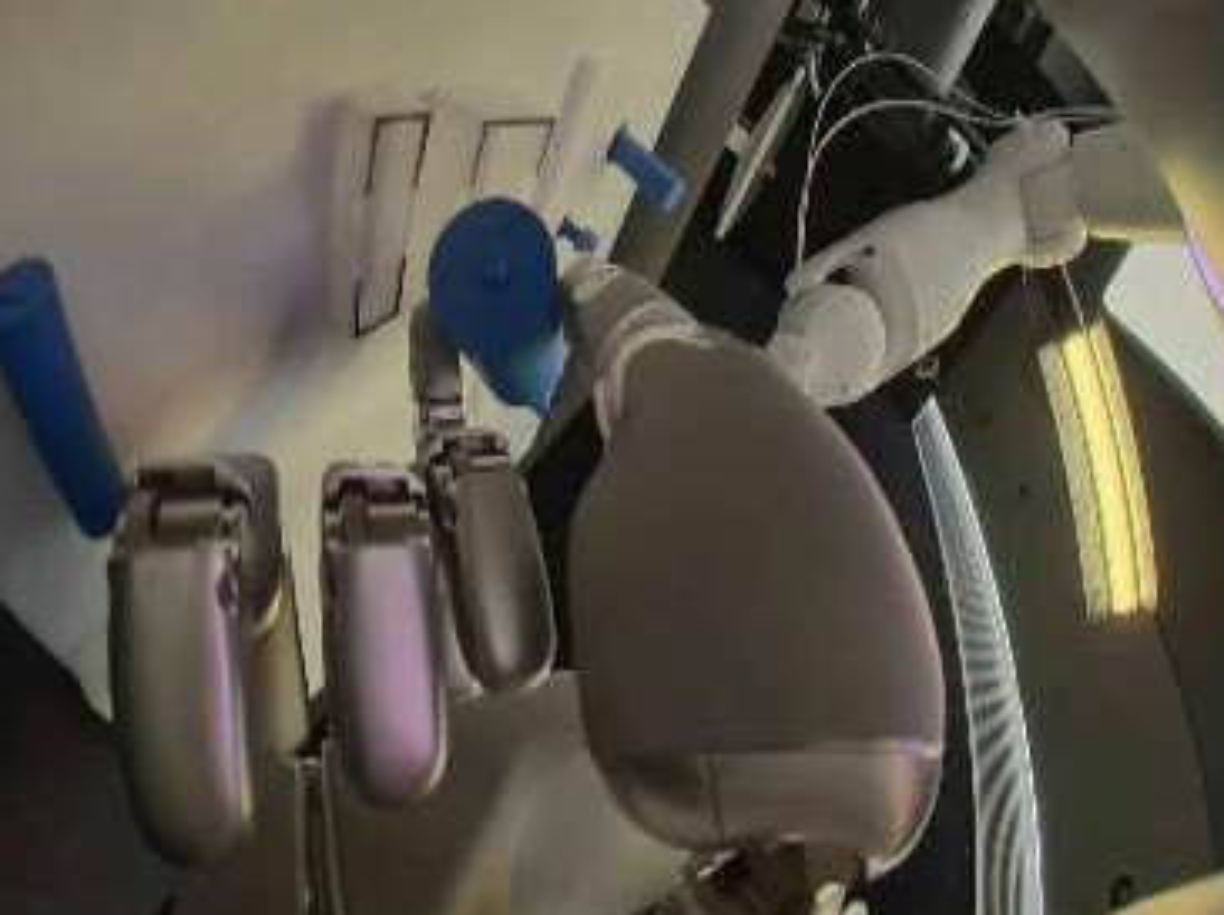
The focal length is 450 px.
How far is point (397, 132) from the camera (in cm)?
10.1
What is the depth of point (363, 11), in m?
0.084
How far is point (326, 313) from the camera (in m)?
0.129
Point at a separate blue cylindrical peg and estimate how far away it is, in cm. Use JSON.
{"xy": [628, 152], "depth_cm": 22.6}
